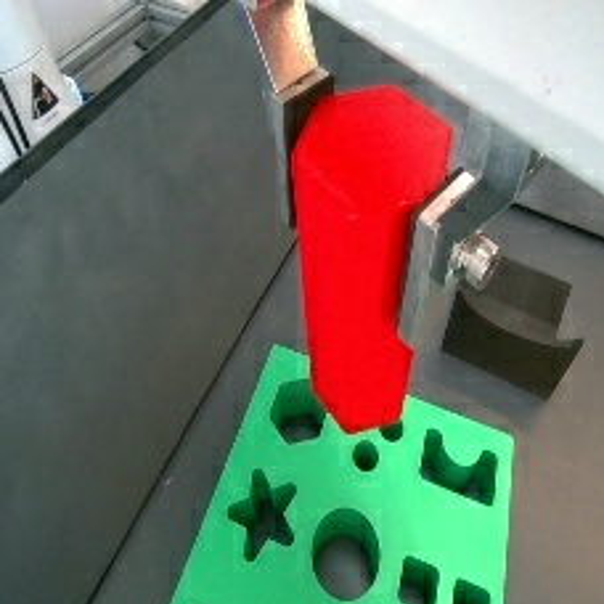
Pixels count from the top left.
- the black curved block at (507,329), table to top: 6 cm
